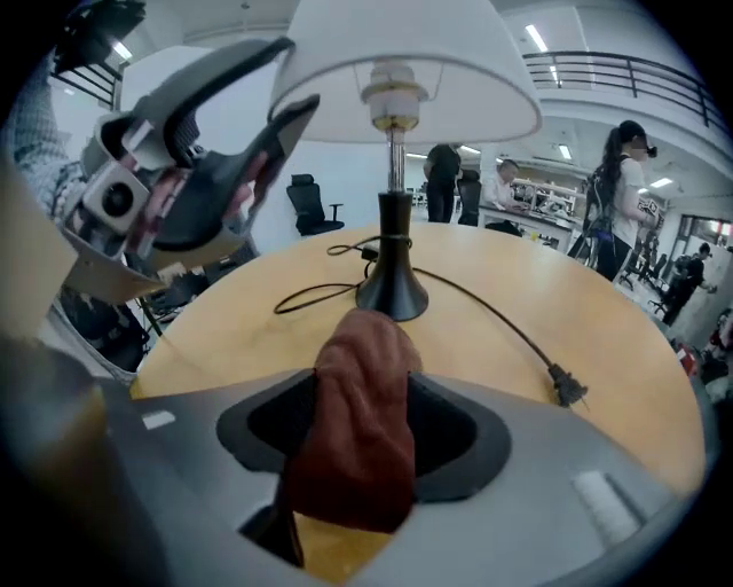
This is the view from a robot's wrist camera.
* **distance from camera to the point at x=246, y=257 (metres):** 1.53
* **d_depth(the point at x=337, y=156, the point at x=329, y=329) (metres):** 1.91
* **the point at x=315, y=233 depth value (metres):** 2.01
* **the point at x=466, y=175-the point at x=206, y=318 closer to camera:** point at x=206, y=318
